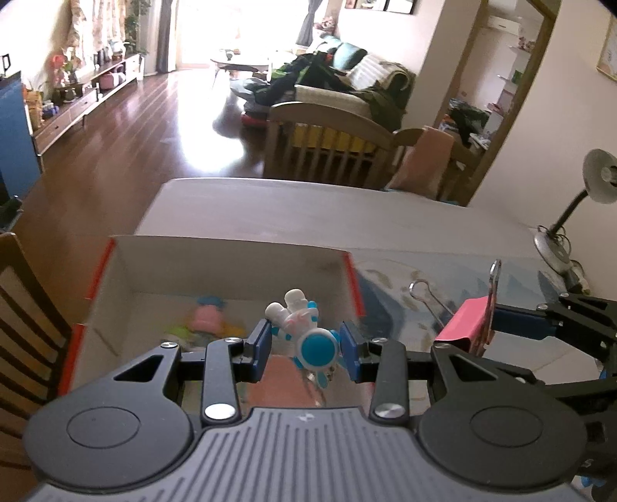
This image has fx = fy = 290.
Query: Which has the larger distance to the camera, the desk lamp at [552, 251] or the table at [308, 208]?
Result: desk lamp
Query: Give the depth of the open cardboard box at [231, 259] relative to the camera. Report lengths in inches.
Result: 12.6
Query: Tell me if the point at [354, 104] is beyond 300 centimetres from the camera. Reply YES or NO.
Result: NO
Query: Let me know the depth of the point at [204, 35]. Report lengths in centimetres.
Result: 314.5
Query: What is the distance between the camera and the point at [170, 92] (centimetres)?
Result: 275.6
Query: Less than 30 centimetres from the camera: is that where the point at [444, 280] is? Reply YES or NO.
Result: NO
